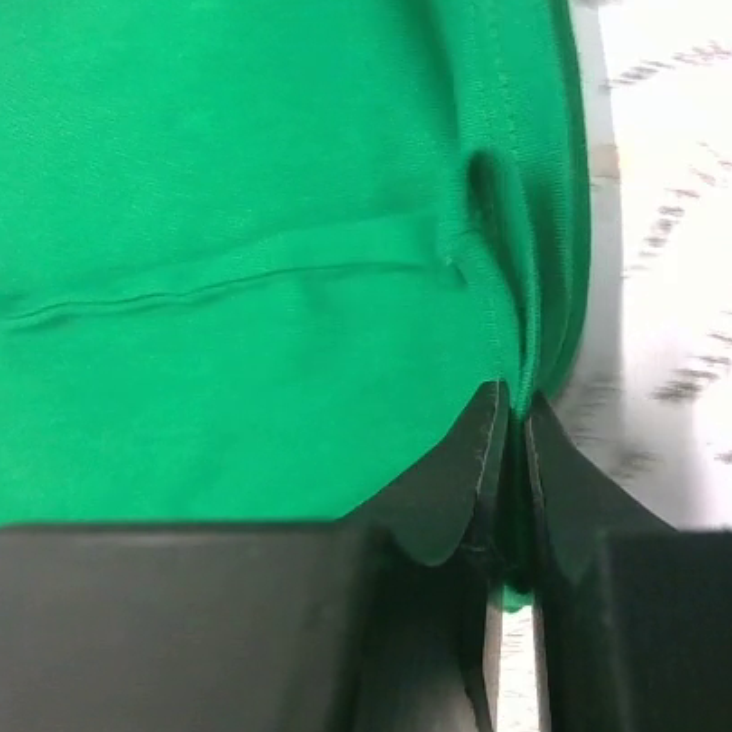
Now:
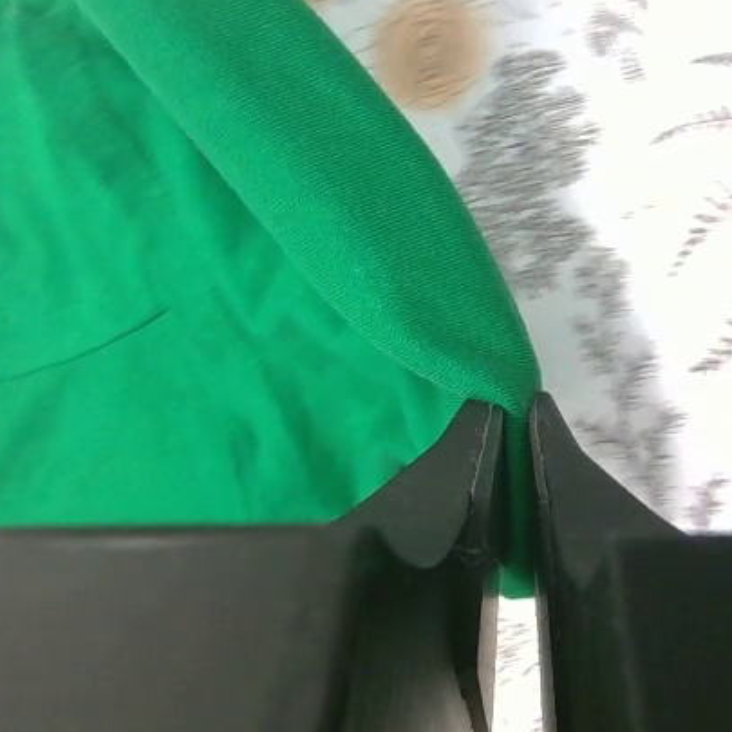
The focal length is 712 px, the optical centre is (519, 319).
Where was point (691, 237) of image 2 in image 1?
[662, 219]
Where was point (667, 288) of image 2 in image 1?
[631, 287]
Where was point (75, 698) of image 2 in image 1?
on the gripper
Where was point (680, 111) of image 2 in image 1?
[654, 44]
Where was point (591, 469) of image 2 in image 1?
on the gripper
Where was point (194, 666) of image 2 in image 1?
on the gripper
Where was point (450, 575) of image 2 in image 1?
on the gripper
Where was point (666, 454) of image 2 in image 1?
hidden
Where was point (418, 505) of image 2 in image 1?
on the gripper
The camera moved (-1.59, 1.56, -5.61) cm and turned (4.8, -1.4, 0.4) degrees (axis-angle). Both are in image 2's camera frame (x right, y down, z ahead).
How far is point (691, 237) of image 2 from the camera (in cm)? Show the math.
Match in image 1: (662, 219)
Lens distortion: small
Corrected for the turn = (662, 219) rotated by (-4.8, 1.4, -0.4) degrees = (678, 278)
Shift in y = 278 − 237 = 41 px
Pixels from centre = 278 − 319 = -41 px
Depth = (focal length × move down − pixels from centre × move ahead) / shift = (712 × 1.56 − (-41) × (-5.61)) / 41 = (1110.72 − 230.01) / 41 = 880.71 / 41 = 21.5 cm
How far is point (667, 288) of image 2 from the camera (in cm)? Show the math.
Match in image 1: (631, 287)
Lens distortion: small
Corrected for the turn = (631, 287) rotated by (-4.8, 1.4, -0.4) degrees = (649, 346)
Shift in y = 346 − 288 = 58 px
Pixels from centre = 346 − 319 = 27 px
Depth = (focal length × move down − pixels from centre × move ahead) / shift = (712 × 1.56 − 27 × (-5.61)) / 58 = (1110.72 − (-151.47)) / 58 = 1262.19 / 58 = 21.8 cm
